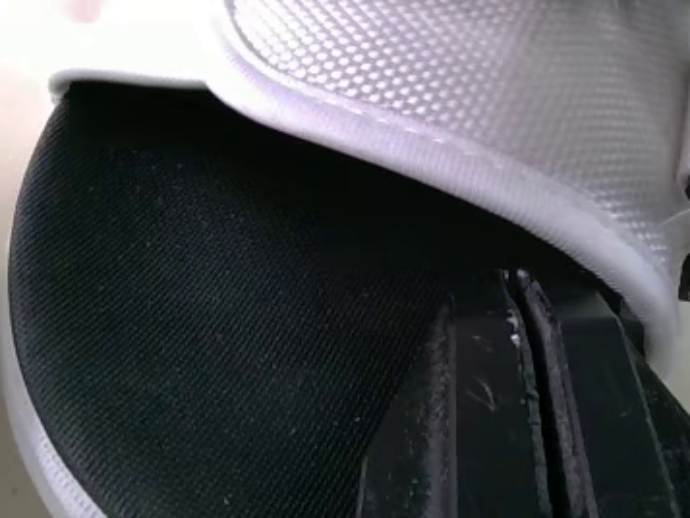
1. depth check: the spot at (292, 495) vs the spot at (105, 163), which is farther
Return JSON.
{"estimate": "spot at (105, 163)"}
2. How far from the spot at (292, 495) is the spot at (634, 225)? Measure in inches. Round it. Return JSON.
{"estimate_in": 2}
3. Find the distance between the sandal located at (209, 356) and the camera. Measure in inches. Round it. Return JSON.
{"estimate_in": 4}
